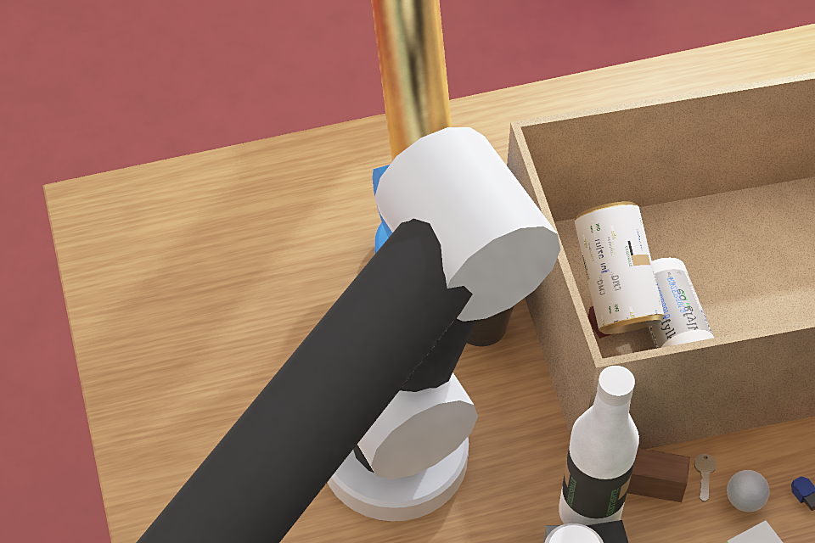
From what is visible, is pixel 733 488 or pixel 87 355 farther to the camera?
pixel 87 355

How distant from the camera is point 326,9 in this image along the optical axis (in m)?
2.934

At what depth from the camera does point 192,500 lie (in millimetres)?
1162

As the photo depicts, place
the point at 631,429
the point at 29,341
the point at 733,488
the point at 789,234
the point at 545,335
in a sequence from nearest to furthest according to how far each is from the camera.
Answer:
the point at 631,429 < the point at 733,488 < the point at 545,335 < the point at 789,234 < the point at 29,341

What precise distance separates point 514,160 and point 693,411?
309 millimetres

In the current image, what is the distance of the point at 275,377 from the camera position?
1221mm

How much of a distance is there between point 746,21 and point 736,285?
1371mm

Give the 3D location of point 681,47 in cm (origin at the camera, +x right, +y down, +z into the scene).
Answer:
(50.1, -40.9, 288.0)

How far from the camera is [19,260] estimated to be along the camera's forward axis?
2.585m

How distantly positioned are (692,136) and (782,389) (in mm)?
295

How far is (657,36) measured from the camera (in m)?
2.896

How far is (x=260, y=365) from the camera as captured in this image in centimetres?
160.8

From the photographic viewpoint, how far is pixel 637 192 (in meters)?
1.706

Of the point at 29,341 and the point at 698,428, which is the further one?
the point at 29,341

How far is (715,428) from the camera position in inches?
60.94

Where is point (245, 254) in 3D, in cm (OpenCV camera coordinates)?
(-17.4, -1.9, 169.2)

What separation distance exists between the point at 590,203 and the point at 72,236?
562mm
